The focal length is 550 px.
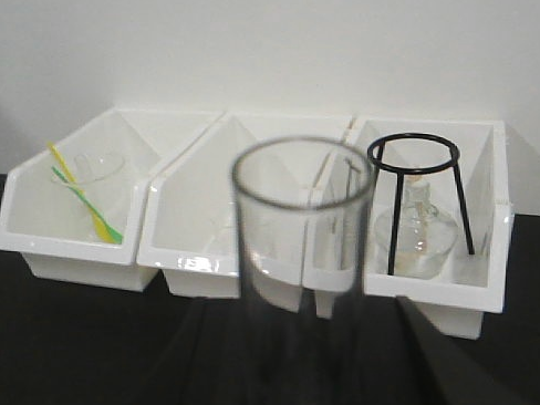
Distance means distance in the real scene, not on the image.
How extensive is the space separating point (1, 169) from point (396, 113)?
23.05 inches

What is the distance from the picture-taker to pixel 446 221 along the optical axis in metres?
0.514

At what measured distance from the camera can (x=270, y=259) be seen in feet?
0.303

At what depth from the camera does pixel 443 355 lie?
0.088 m

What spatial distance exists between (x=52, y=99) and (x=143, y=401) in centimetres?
72.6

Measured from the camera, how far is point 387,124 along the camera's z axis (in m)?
0.593

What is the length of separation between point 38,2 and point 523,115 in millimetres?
570

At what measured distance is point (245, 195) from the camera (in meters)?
0.098

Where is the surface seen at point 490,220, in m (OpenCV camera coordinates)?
(0.179, 0.015, 0.440)

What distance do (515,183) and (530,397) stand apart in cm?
26.6

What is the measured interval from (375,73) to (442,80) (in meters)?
0.069

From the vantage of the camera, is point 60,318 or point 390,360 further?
point 60,318

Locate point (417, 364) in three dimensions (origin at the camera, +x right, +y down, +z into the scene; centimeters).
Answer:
(2.4, 2.6, 8.8)

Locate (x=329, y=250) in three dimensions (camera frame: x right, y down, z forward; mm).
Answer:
(10, 8, 94)

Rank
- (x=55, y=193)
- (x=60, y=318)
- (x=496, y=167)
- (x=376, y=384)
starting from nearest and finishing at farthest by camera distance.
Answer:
(x=376, y=384)
(x=496, y=167)
(x=60, y=318)
(x=55, y=193)

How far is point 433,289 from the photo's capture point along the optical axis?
0.417 meters

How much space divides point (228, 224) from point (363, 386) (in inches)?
21.30

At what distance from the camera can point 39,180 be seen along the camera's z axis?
57.7cm

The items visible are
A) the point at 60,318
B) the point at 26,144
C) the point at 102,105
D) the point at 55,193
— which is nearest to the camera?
the point at 60,318

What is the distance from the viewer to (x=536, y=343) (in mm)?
444

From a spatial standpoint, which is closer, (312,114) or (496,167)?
(496,167)

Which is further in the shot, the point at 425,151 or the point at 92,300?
the point at 92,300

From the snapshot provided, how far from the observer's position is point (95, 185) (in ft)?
1.932
